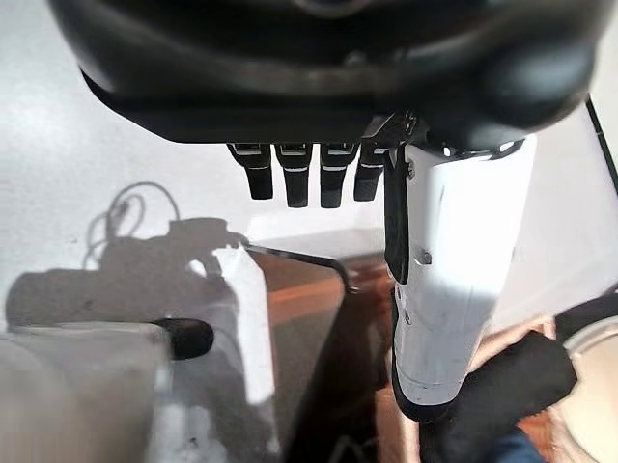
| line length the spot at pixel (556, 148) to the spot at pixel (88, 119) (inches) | 60 |
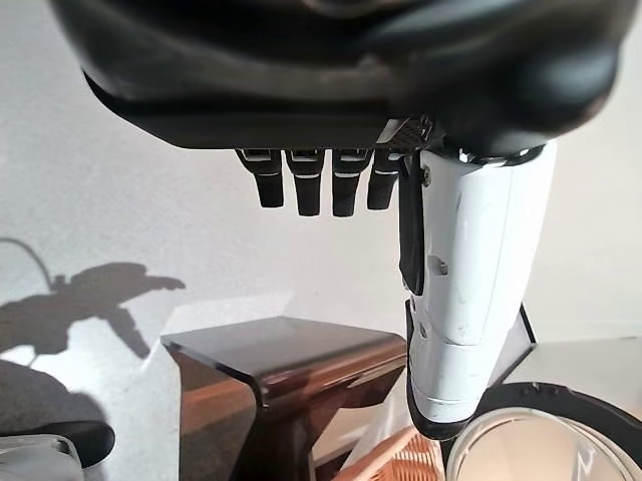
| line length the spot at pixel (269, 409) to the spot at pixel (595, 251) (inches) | 66 |
